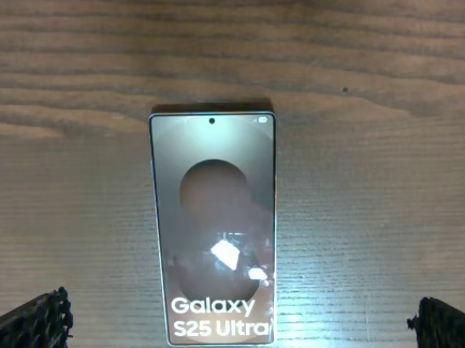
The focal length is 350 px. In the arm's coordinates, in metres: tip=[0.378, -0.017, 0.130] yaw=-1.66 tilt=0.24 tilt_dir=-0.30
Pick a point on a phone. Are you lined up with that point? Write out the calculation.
Phone: at (212, 146)
Where the gripper would land: (237, 201)
Offset right in the image ≈ -0.016 m
Offset up in the image ≈ 0.036 m
Image right, in the arm's axes = (cos(yaw), sin(yaw)) = (cos(-1.66), sin(-1.66)) = (-0.089, -0.996)
Image up, in the arm's axes = (-sin(yaw), cos(yaw)) = (0.996, -0.089)
Move = offset right · image right + offset up · image up = -0.016 · (-0.089, -0.996) + 0.036 · (0.996, -0.089) = (0.037, 0.013) m
Target = tip + move = (0.378, -0.017) + (0.037, 0.013) = (0.415, -0.004) m
Distance to move = √(0.037² + 0.013²) = 0.039 m
Lined up (within 0.02 m)? 0.039 ≥ 0.02, so no
